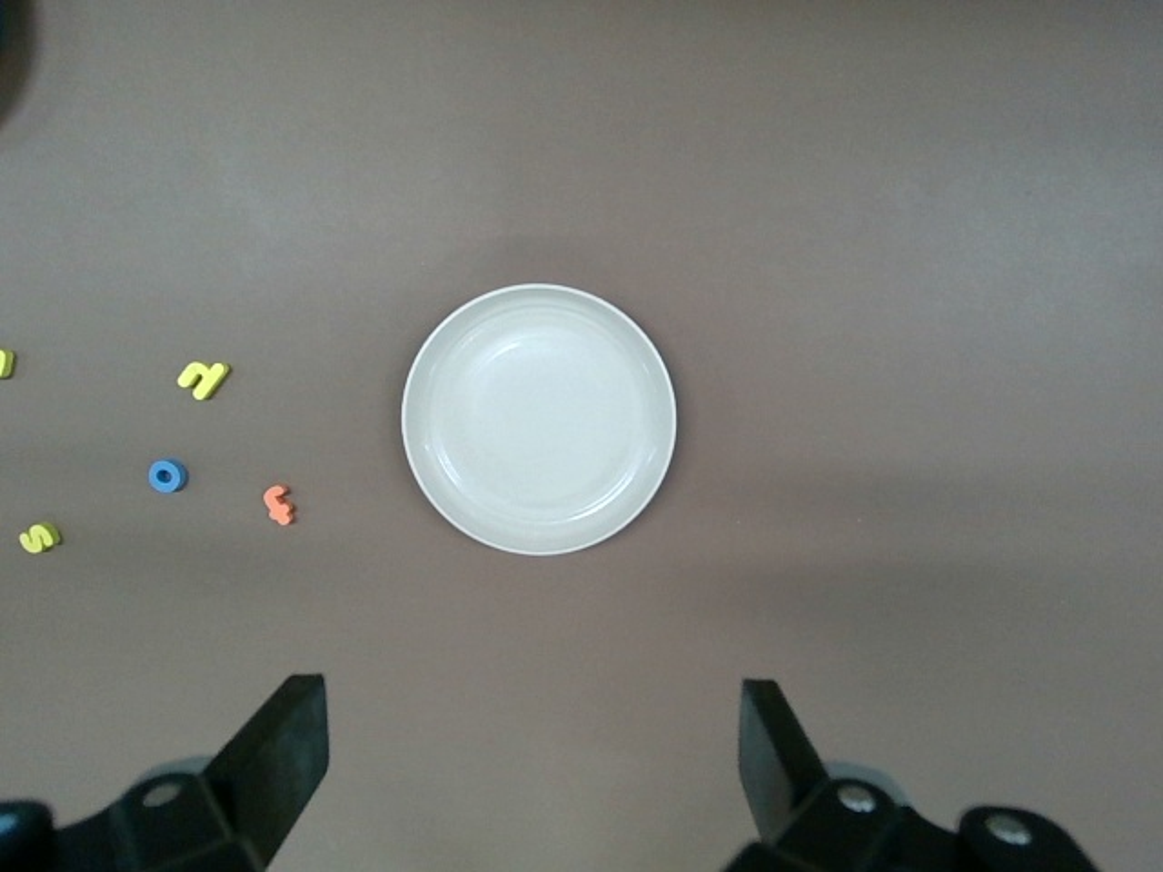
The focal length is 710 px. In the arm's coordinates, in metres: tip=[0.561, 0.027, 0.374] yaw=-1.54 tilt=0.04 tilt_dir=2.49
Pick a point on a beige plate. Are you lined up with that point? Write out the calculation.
Beige plate: pixel (536, 416)
Where the gripper would land: (578, 447)
Gap right in the picture ≈ -0.031 m
Gap up in the picture ≈ 0.023 m
Picture right, in the arm's axes = (cos(yaw), sin(yaw)) = (cos(-1.54), sin(-1.54)) = (0.031, -1.000)
Picture up, in the arm's axes = (-sin(yaw), cos(yaw)) = (1.000, 0.031)
Move = gap right × picture right + gap up × picture up = -0.031 × (0.031, -1.000) + 0.023 × (1.000, 0.031) = (0.022, 0.032) m
Goal = tip + move = (0.561, 0.027) + (0.022, 0.032) = (0.583, 0.059) m
Distance to move = √(0.022² + 0.032²) = 0.039 m
Lined up (within 0.02 m)? 0.039 ≥ 0.02, so no
